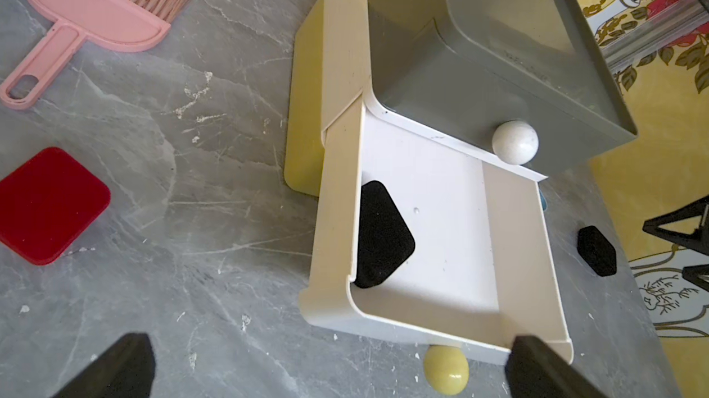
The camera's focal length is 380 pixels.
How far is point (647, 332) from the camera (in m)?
0.59
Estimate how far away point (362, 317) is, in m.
0.20
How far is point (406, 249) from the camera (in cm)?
27.7
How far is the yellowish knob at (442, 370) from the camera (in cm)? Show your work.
True span: about 2.8 cm
Edges: (424, 370), (468, 370)
Span in pixels = 468 - 424 = 44 px
Distance from the camera = focal length * true span / span in pixels = 380 * 2.8 / 44 = 24.2 cm
